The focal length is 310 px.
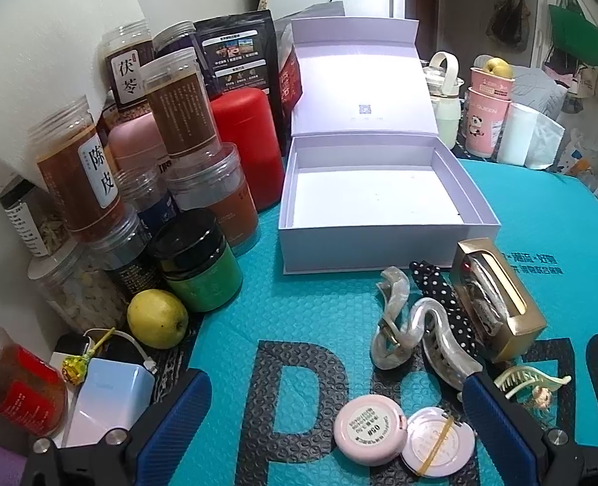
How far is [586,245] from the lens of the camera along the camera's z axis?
0.295m

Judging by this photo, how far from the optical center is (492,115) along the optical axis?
44.8 cm

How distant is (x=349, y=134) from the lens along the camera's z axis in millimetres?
431

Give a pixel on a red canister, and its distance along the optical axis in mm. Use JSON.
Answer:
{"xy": [246, 146], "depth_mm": 347}

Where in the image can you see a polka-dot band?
[440,290]

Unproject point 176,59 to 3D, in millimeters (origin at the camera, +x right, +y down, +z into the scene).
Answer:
(-117, -173, 232)

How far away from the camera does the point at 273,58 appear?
16.51 inches

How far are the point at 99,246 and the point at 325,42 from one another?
0.497m

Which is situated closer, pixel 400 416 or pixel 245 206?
pixel 400 416

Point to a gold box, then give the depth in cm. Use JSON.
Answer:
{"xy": [499, 300], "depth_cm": 19.1}

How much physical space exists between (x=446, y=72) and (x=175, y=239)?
49.5cm

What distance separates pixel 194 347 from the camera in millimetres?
260

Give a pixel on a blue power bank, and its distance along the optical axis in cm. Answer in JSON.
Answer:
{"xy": [107, 405], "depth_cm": 18.9}

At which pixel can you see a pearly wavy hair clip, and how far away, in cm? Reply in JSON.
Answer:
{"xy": [415, 335], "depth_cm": 20.4}

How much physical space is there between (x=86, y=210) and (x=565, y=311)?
473mm

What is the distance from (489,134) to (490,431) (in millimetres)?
575

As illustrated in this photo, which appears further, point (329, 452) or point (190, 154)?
point (190, 154)

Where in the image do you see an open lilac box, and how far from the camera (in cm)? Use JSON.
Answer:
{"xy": [375, 201], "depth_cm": 38.9}

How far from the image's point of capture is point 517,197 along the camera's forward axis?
38.5cm

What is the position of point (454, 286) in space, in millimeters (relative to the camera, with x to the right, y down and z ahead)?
(144, 38, 255)

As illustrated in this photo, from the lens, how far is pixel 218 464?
17.4cm

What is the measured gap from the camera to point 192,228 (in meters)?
0.265

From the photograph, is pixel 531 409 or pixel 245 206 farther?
pixel 245 206
